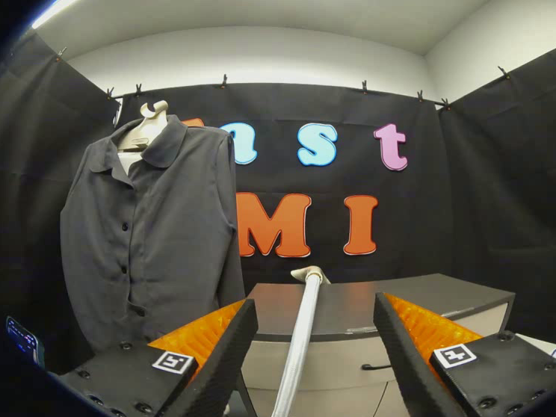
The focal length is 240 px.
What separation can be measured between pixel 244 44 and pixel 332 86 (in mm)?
1093

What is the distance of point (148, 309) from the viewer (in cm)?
40.1

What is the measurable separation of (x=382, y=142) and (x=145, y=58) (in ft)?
7.011

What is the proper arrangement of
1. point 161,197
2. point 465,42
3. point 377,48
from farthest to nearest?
point 377,48 > point 465,42 > point 161,197

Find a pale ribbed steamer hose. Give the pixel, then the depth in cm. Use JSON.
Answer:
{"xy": [297, 356], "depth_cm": 26.9}

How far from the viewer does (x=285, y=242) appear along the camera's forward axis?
3.560 feet

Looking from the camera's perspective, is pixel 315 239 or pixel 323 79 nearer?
pixel 315 239

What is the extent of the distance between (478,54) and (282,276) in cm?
228.7

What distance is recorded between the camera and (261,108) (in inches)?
46.37

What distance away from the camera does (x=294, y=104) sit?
3.885 ft

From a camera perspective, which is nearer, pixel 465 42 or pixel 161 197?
pixel 161 197

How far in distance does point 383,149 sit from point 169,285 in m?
1.177

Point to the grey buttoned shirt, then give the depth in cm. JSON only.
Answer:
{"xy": [151, 236], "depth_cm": 43.5}

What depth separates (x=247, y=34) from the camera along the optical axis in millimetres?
1650

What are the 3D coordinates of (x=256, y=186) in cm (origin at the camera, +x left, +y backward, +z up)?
(9.9, -111.8, 11.5)

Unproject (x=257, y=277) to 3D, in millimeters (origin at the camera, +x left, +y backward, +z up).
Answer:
(100, -1068, -357)

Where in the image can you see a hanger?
[152, 110]

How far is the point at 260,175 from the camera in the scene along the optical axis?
3.691ft

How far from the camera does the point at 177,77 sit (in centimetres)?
151.3

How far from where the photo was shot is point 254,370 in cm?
31.2

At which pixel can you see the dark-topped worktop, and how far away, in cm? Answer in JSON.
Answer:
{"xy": [427, 296], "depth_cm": 42.5}
